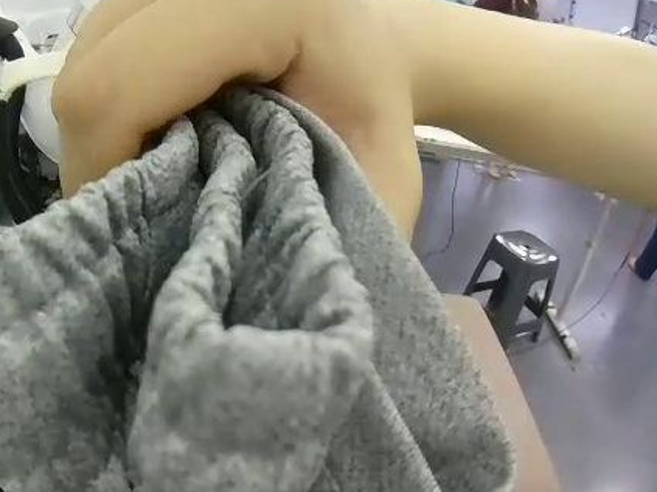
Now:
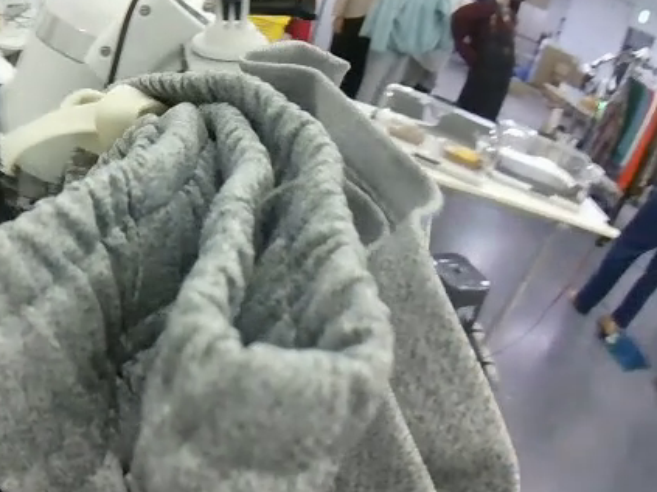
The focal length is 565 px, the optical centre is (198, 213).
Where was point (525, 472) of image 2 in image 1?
[617, 436]
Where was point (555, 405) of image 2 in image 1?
[633, 369]
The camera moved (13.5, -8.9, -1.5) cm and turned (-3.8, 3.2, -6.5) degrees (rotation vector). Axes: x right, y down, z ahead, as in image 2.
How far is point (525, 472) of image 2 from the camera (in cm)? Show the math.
Match in image 1: (617, 436)
Lens distortion: too large to triangulate
Estimated depth ≈ 169.3 cm
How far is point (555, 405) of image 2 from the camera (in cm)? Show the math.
Match in image 1: (633, 369)
Lens distortion: too large to triangulate
Estimated depth ≈ 201.6 cm
